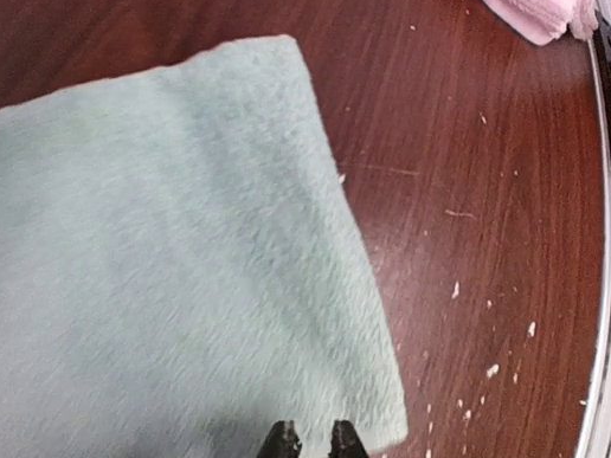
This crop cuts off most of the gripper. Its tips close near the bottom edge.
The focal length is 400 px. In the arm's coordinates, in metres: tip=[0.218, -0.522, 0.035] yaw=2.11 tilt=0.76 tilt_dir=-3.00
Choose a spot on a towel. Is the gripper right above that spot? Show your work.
Towel: pixel (147, 281)
Spot straight below the gripper: (297, 429)
Gap right in the image ≈ -0.043 m
Gap up in the image ≈ 0.041 m
Image right, in the arm's axes = (cos(yaw), sin(yaw)) = (cos(2.11), sin(2.11)) = (-0.513, 0.858)
Image up, in the arm's axes = (-sin(yaw), cos(yaw)) = (-0.858, -0.513)
Move = gap right · image right + gap up · image up = -0.043 · (-0.513, 0.858) + 0.041 · (-0.858, -0.513) = (-0.013, -0.058) m
New position = tip + move = (0.218, -0.522) + (-0.013, -0.058) = (0.205, -0.580) m
Distance to move = √((-0.013)² + (-0.058)²) = 0.059 m
Lined up (within 0.02 m)? 0.059 ≥ 0.02, so no
